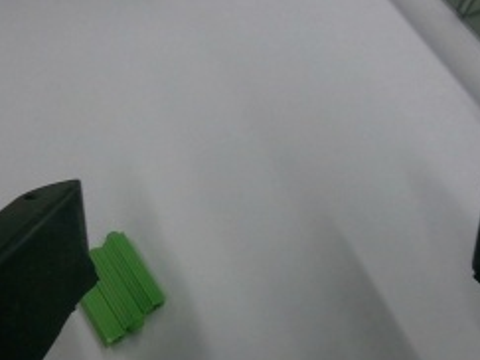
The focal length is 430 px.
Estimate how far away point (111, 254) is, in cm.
12.2
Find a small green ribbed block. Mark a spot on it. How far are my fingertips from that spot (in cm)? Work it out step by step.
Where the fingertips would meet: at (277, 196), depth ≈ 11.2 cm
Small green ribbed block: at (127, 295), depth ≈ 11.8 cm
Forward = object depth − fingertip depth = 11.8 − 11.2 = 0.6 cm
Right of the fingertips ≈ -4.1 cm
Down from the fingertips ≈ 2.8 cm
Total distance = √(forward² + right² + down²) = √(0.6² + (-4.1)² + 2.8²) = 5.0 cm
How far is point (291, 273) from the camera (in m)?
0.125
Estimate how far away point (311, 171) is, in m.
0.141
